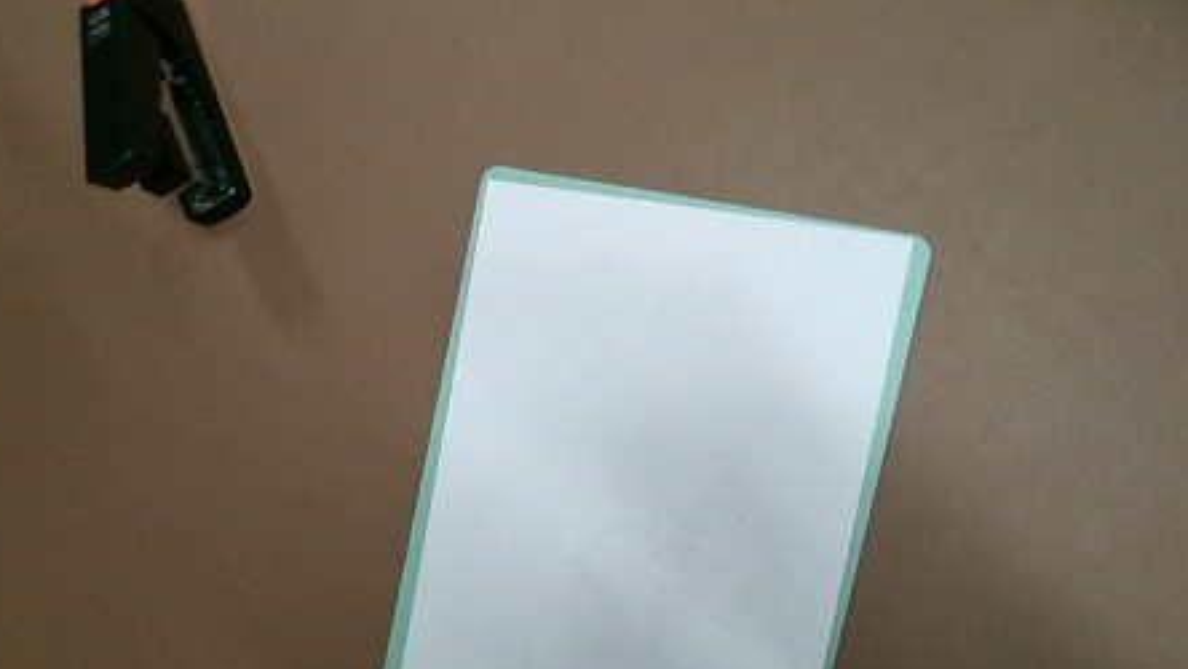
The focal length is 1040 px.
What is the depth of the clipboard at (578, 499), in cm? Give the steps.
Physical size ~ 22.0 cm
Edges: (425, 465), (856, 561)
Size in pixels = sqrt((856 - 425)**2 + (561 - 465)**2) = 442 px
Distance from the camera = focal length * physical size / size in pixels = 1040 * 22.0 / 442 = 51.8 cm
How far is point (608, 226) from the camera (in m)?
0.509
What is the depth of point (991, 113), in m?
0.456
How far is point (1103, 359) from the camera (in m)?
0.444
